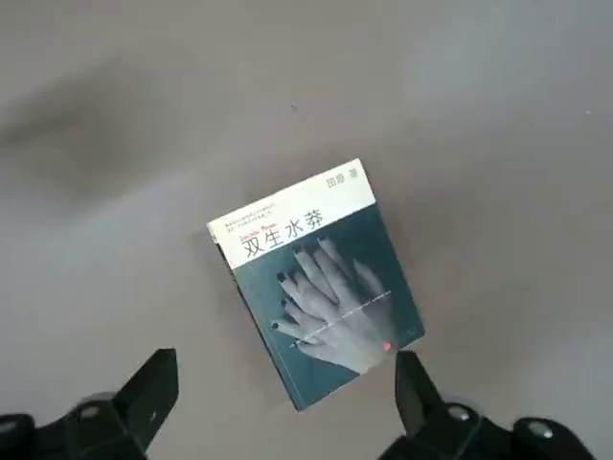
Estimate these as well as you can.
Prompt: What's the book's width (cm)?
Response: 16.3 cm

Prompt: Report the depth value at the book. (in cm)
Response: 37.3 cm

